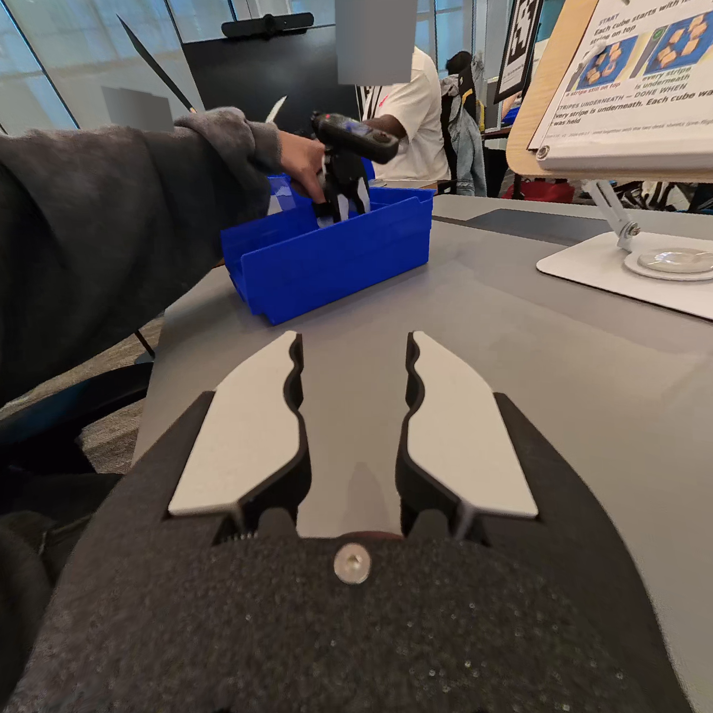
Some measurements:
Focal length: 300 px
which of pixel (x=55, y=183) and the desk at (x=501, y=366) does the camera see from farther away pixel (x=55, y=183)
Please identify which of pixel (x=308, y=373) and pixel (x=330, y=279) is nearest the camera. pixel (x=308, y=373)
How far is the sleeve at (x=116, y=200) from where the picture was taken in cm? approximately 33.4 centimetres
